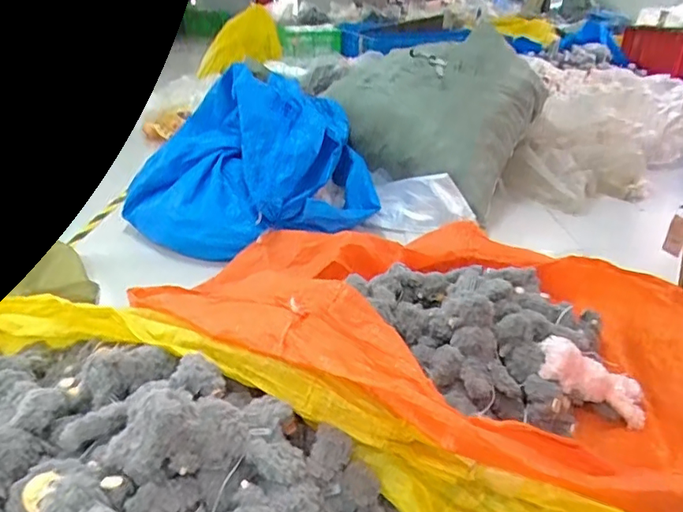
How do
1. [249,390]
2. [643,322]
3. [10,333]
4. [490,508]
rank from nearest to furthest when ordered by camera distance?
[490,508] < [249,390] < [10,333] < [643,322]

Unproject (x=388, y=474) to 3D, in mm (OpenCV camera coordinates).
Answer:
(67, 313, 760)

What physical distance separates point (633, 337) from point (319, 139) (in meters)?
1.039

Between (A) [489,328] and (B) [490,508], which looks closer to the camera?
(B) [490,508]

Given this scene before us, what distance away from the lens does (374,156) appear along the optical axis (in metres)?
1.836

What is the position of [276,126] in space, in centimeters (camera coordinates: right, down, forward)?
(-19.9, -39.8, 162.9)

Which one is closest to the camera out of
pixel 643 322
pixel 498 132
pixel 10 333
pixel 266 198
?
pixel 10 333

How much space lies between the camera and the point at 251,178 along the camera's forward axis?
5.357 feet

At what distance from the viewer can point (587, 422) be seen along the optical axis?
106.9 cm

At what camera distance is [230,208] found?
1.665 metres

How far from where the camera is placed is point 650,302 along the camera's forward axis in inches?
47.88

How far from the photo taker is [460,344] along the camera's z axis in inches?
43.23

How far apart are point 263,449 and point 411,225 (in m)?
1.271

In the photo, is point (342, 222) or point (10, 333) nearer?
point (10, 333)

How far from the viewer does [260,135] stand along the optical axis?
1634 millimetres

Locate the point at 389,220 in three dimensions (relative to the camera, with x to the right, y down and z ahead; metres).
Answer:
(0.174, -0.128, 1.935)

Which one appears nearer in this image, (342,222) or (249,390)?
(249,390)

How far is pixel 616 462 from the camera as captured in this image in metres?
1.004

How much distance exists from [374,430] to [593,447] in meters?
0.511

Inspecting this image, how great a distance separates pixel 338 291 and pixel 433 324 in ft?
1.232

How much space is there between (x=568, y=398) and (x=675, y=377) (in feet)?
0.632

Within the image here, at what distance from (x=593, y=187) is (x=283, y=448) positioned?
1.860 metres

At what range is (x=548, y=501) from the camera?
0.644 metres
